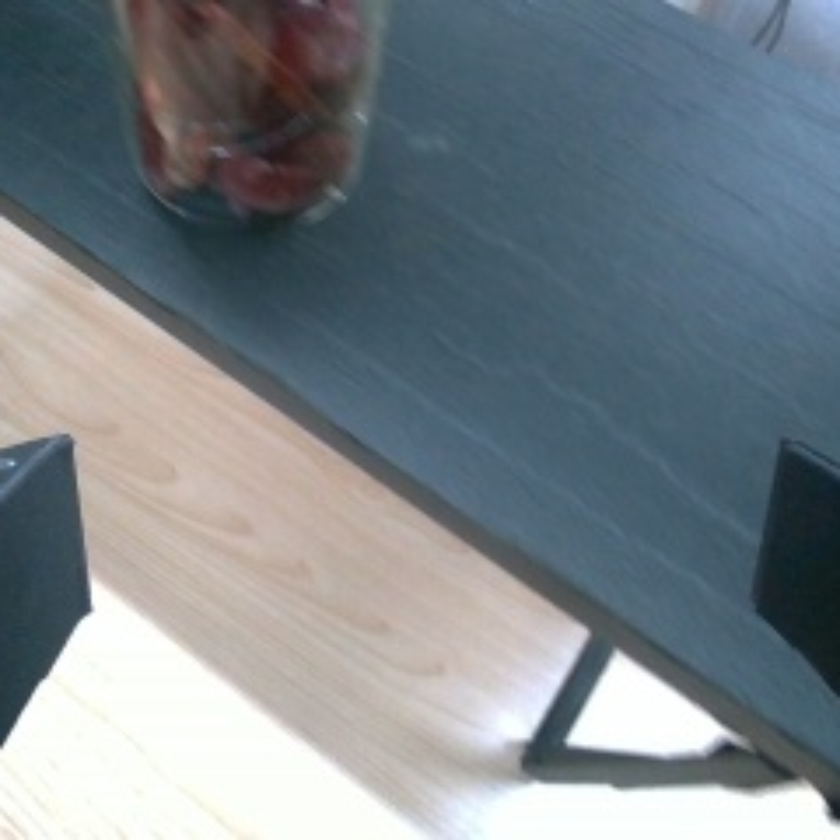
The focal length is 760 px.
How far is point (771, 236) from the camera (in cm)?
21.2
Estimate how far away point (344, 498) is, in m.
0.40
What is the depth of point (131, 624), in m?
0.37
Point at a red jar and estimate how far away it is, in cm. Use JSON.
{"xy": [253, 106], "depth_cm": 16.5}
